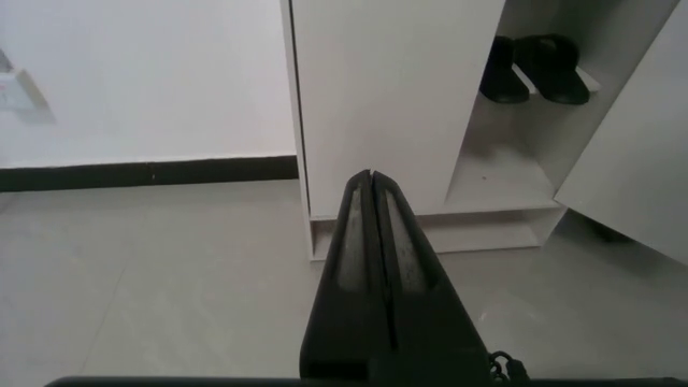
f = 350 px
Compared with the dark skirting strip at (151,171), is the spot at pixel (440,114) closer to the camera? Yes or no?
Yes

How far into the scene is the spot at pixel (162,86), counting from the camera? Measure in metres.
0.675

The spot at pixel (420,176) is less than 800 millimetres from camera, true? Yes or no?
Yes

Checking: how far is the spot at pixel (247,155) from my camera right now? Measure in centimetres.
79.7

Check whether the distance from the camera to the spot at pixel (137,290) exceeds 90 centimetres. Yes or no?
No

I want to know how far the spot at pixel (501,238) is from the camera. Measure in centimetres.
70.5

